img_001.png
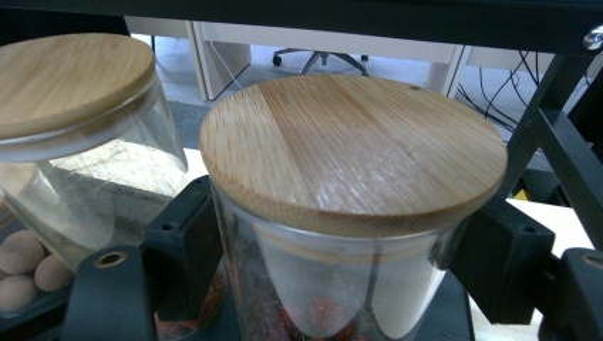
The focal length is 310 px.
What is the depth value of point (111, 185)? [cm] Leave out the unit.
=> 10.7
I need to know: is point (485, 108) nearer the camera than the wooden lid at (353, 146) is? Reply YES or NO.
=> NO
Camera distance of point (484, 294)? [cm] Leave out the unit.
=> 7.4
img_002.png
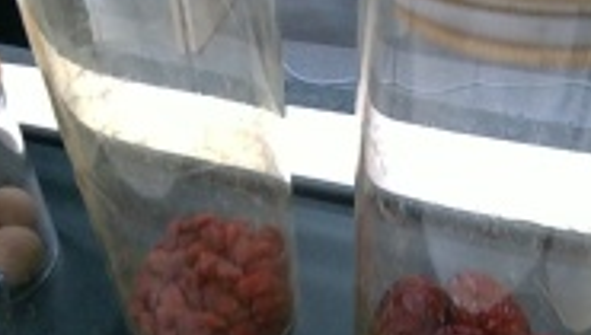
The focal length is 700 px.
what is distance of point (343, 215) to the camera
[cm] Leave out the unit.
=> 29.8
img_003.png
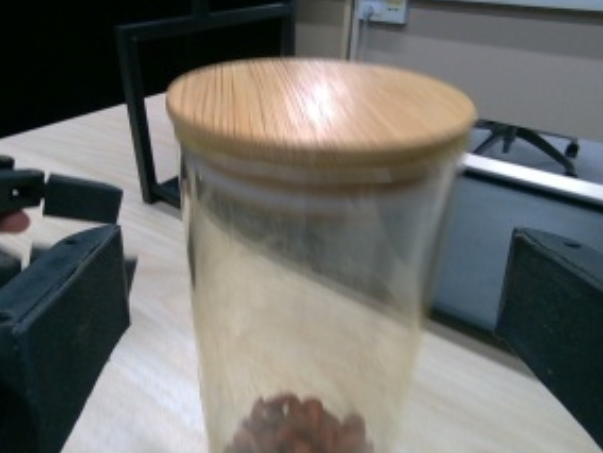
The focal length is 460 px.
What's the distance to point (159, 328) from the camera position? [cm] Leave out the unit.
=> 25.5
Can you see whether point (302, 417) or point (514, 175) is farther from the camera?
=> point (514, 175)
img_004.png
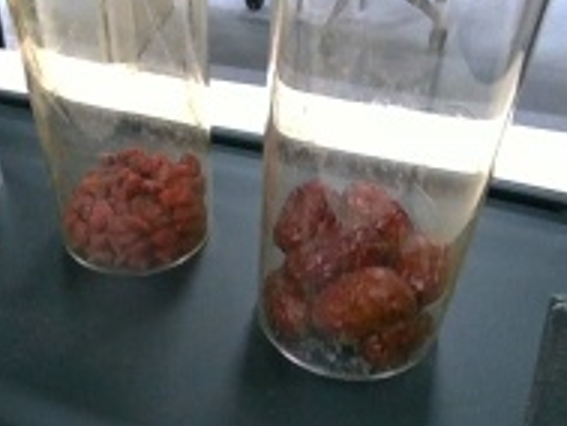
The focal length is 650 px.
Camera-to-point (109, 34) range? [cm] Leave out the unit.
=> 19.7
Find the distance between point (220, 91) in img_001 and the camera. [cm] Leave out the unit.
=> 174.5
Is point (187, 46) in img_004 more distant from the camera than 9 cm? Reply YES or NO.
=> YES
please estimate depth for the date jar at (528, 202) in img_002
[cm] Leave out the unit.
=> 12.9
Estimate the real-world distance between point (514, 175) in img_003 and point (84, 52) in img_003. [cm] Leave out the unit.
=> 107.2
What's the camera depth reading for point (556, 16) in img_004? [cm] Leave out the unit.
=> 216.4
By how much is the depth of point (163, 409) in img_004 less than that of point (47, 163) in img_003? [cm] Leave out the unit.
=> 22.5
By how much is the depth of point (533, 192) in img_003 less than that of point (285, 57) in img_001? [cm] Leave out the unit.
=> 172.5
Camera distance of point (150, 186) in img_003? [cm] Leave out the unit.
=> 36.5
